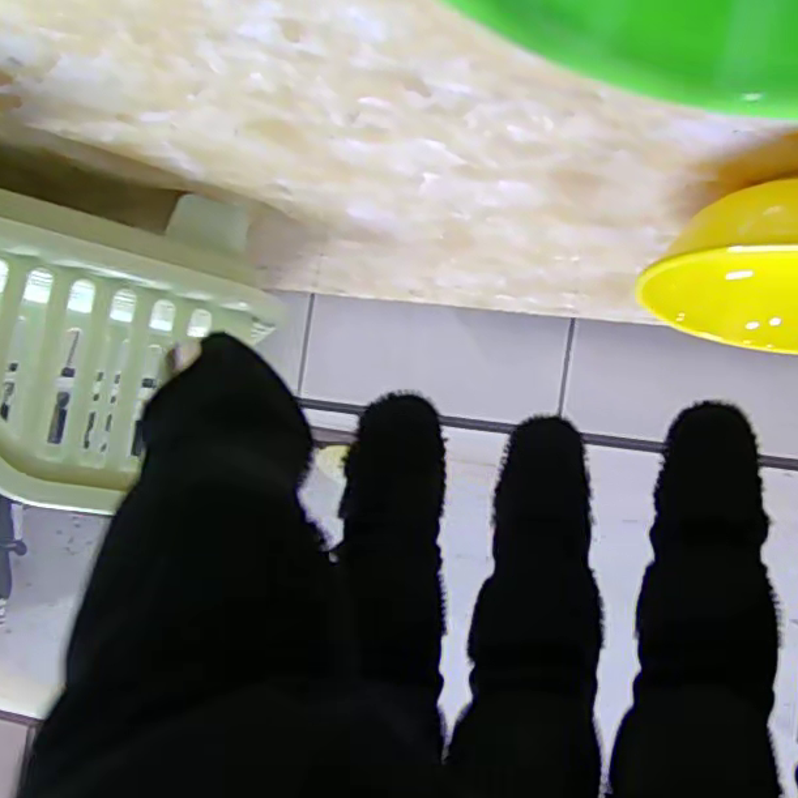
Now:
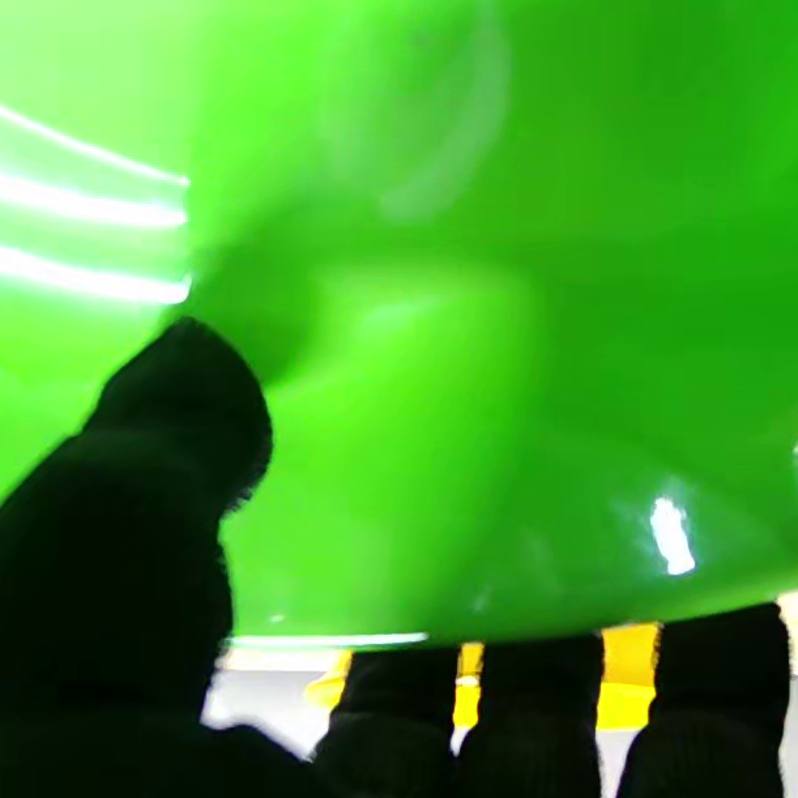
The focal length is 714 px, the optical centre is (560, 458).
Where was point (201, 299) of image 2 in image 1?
out of view
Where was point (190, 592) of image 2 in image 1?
on the gripper
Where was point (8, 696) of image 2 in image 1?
on the gripper
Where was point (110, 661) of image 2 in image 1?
on the gripper
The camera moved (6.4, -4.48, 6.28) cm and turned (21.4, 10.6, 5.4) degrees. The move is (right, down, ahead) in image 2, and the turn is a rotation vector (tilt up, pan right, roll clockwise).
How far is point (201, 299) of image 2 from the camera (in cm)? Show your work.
Match in image 1: out of view, so can't triangulate
Depth ≈ 11.2 cm
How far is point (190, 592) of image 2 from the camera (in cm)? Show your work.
Match in image 1: it moves with the camera, so can't triangulate
Depth ≈ 6.4 cm
